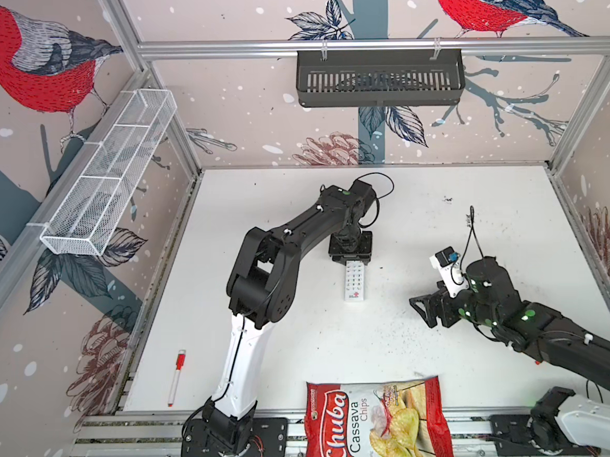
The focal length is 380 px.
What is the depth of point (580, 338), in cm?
54.5
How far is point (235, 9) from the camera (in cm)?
92.1
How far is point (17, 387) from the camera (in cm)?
63.4
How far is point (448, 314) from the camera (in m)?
0.737
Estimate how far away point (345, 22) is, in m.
0.949
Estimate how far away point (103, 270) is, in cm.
86.1
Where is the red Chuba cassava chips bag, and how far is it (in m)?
(355, 433), 0.714 m
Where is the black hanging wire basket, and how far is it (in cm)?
(322, 80), 97.3 cm
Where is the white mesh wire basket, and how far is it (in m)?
(92, 203), 0.749 m
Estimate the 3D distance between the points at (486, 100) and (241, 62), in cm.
70.8
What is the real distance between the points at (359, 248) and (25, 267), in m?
0.604
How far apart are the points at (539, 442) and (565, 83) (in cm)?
88.4
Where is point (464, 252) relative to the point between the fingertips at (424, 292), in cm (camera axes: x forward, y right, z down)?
-10.2, 6.0, -10.4
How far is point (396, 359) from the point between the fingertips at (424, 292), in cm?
16.5
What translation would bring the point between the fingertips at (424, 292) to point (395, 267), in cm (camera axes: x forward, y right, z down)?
16.5, -4.6, -2.7
